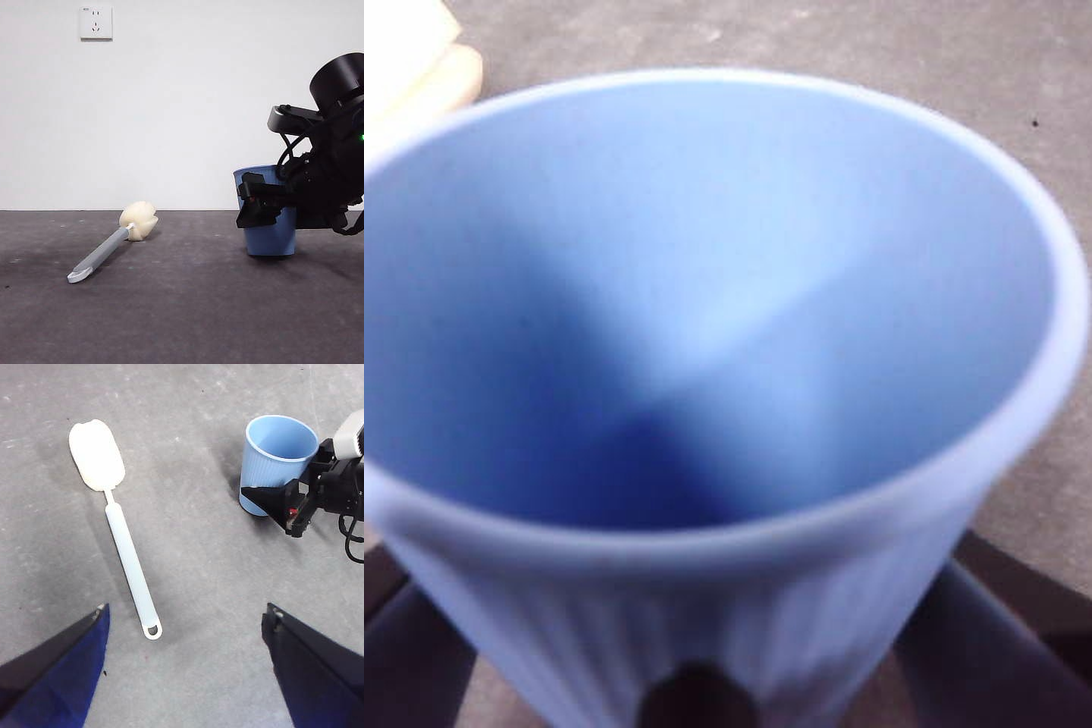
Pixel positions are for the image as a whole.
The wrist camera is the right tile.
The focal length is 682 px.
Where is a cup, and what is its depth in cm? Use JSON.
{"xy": [675, 304], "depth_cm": 11.3}
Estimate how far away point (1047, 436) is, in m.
0.166
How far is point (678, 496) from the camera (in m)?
0.136
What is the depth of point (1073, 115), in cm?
23.6
